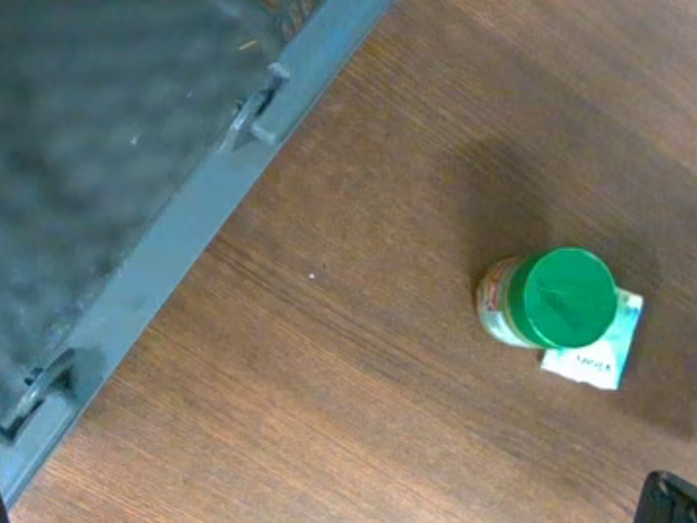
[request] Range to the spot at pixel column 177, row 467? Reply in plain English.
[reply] Close to 17.2 inches.
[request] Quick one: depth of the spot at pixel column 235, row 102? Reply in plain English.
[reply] I'd say 18.3 inches.
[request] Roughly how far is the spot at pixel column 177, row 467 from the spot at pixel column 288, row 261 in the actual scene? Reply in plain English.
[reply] They're about 6.5 inches apart.
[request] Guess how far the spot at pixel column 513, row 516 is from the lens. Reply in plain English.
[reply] Maybe 18.9 inches.
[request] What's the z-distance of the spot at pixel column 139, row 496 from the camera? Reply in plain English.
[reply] It's about 16.9 inches away.
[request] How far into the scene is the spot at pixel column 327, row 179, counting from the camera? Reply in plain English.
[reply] Close to 18.8 inches.
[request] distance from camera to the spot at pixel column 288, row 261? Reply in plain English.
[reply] 18.3 inches from the camera.
